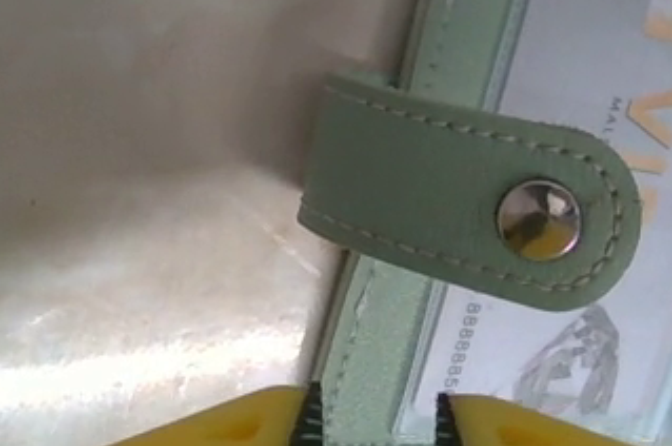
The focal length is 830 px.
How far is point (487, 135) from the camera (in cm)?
10.1
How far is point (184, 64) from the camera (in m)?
0.111
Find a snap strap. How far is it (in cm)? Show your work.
Position in the image: (451, 186)
Opposite edges: (307, 152), (637, 239)
Apparent size = sqrt((637 - 307)**2 + (239 - 152)**2) = 341 px
Physical size ~ 4.5 cm
Depth = focal length * physical size / apparent size = 830 * 4.5 / 341 = 11.0 cm
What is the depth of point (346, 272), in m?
0.129
